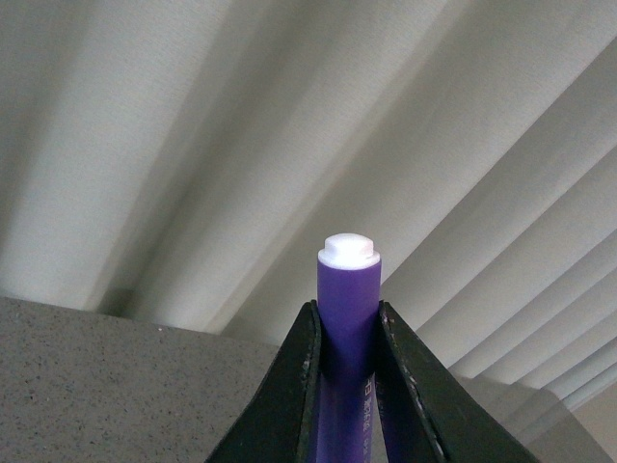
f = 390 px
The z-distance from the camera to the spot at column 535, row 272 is 0.593 metres.
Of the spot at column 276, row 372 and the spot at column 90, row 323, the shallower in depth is the spot at column 276, row 372.
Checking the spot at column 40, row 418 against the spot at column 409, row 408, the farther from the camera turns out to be the spot at column 40, row 418.
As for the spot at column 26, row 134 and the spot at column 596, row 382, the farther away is the spot at column 596, row 382.
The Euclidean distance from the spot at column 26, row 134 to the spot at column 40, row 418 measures 0.212 metres.
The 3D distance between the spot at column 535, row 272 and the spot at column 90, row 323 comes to 0.607 metres.
